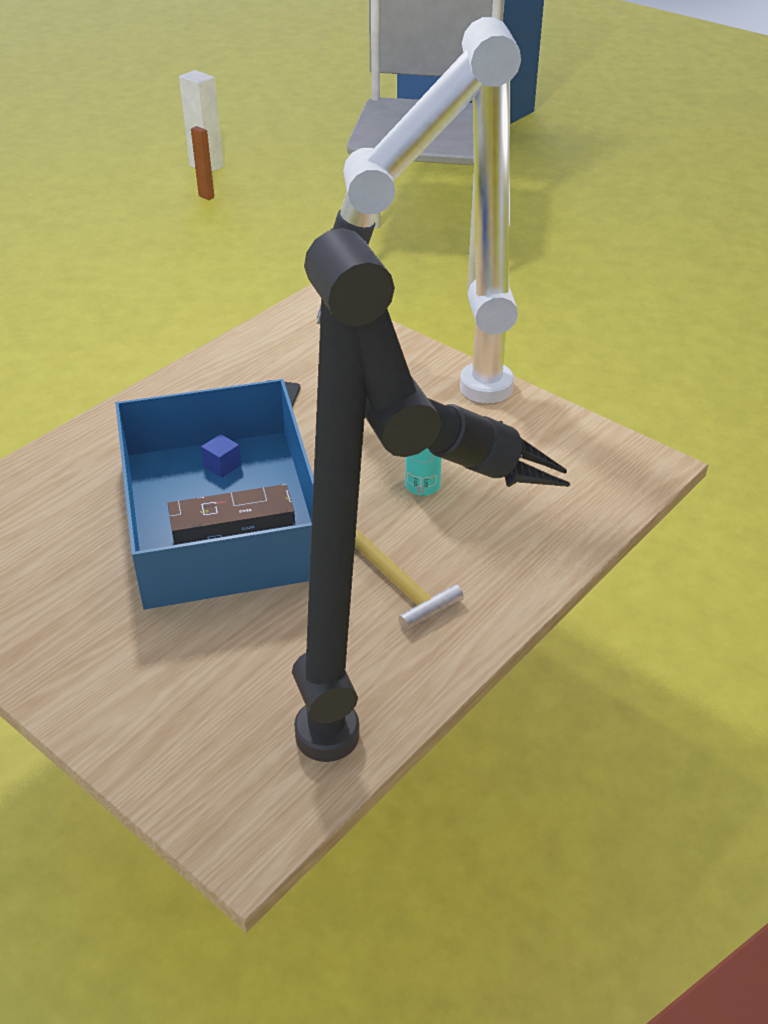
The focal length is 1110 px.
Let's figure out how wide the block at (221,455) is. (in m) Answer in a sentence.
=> Width-wise, the block at (221,455) comes in at 0.07 meters.
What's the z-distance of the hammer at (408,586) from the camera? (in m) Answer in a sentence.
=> In this image, the depth of the hammer at (408,586) is roughly 1.75 meters.
